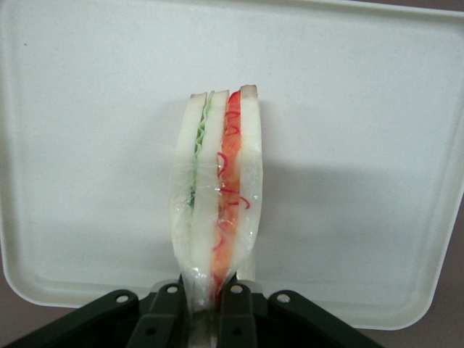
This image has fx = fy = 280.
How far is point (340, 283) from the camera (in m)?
0.257
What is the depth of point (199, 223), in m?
0.137
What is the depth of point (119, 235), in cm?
24.6
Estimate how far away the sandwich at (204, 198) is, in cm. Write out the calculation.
Real span ≈ 4.7 cm
Edge pixels: (171, 197), (262, 200)
Apparent span = sqrt((262 - 171)^2 + (200 - 197)^2) = 91 px
Depth = focal length * real span / apparent span = 280 * 4.7 / 91 = 14.5 cm
